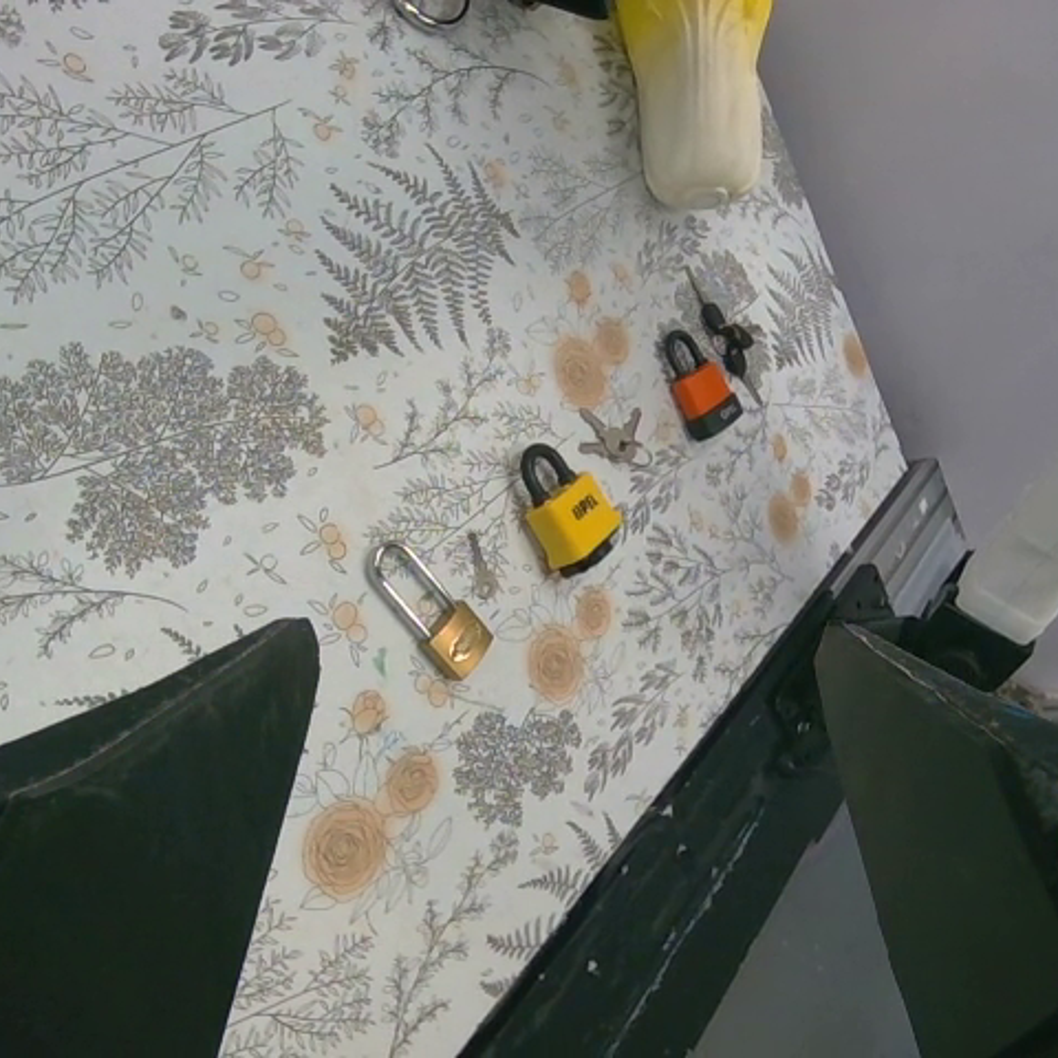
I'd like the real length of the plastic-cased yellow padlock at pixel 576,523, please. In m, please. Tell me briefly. About 0.071 meters.
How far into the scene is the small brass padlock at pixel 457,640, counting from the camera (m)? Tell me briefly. Somewhere near 0.409 meters.
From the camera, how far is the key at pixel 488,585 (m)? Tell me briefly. Around 0.441 meters.
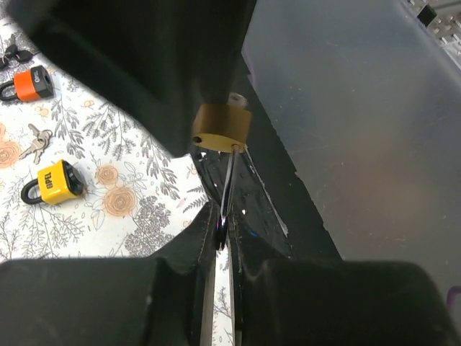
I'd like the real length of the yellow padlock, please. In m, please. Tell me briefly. About 0.072 meters.
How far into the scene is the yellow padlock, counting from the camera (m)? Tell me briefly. Somewhere near 0.336 meters.
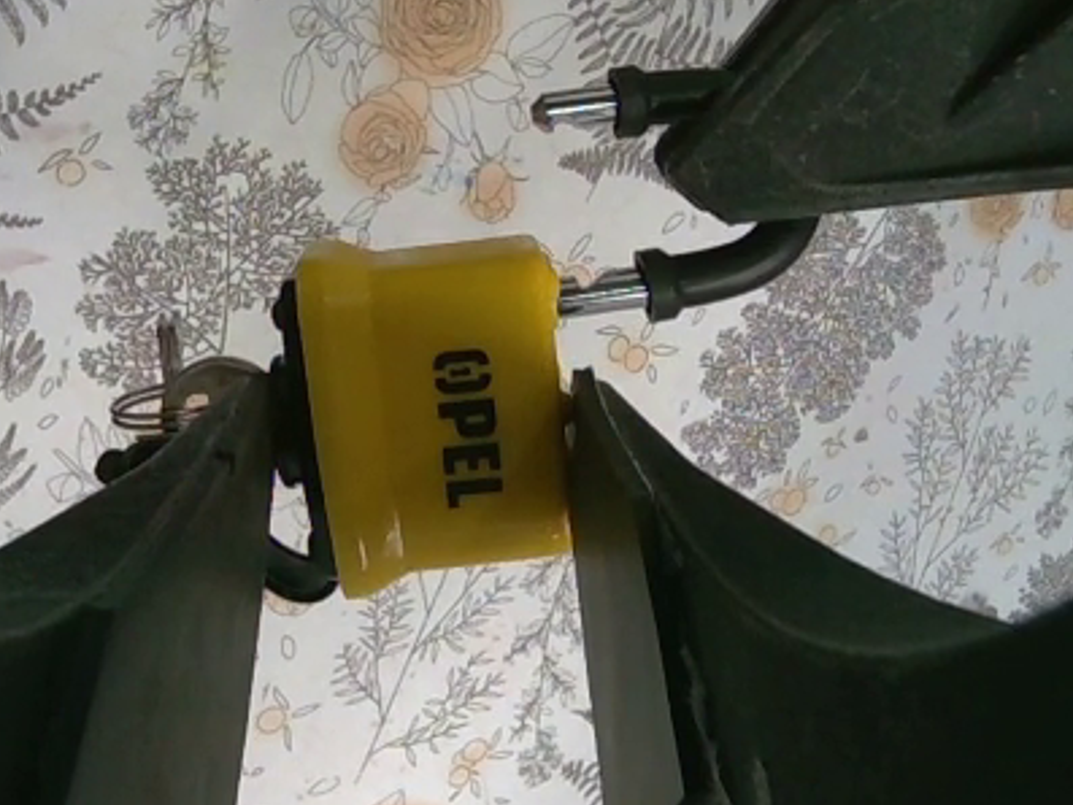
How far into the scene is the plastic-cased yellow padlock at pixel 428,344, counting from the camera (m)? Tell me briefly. Somewhere near 0.140 meters.
